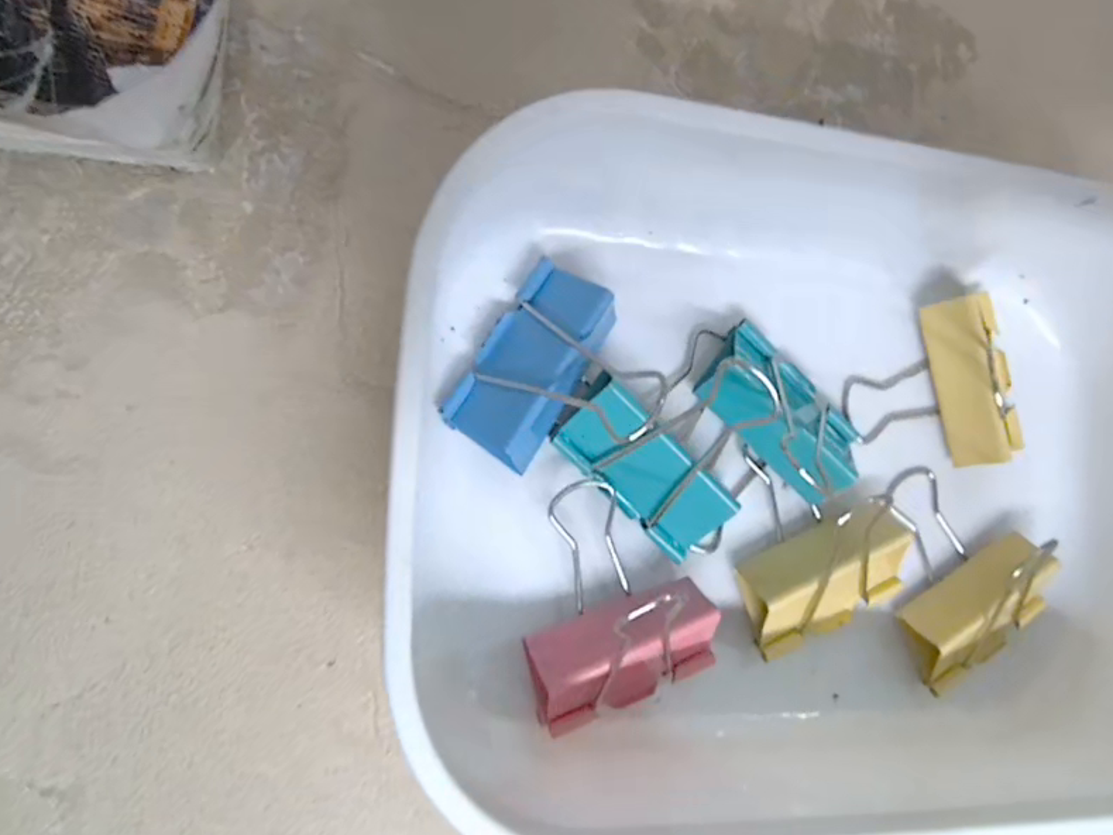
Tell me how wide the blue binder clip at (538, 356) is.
I'd put it at 28 mm.
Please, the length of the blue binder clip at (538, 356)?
around 51 mm
